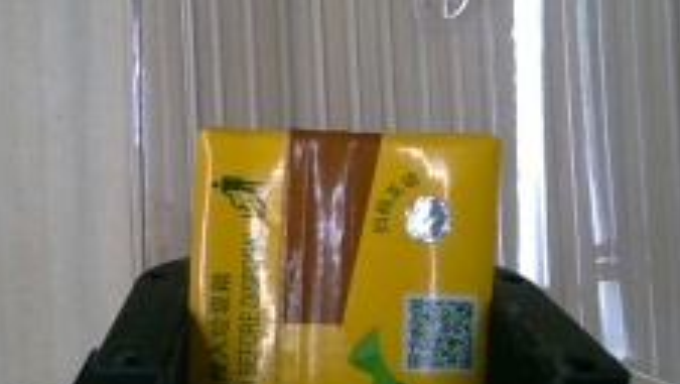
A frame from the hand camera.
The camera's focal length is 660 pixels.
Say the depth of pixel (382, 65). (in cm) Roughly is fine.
21
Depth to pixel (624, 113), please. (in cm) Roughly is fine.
21
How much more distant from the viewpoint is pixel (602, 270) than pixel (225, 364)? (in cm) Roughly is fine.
13
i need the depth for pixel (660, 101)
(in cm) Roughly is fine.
21
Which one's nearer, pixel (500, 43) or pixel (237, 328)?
pixel (237, 328)
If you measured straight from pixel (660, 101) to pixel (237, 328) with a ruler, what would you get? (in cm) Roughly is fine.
18
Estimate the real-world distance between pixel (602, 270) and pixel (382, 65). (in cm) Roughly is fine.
9
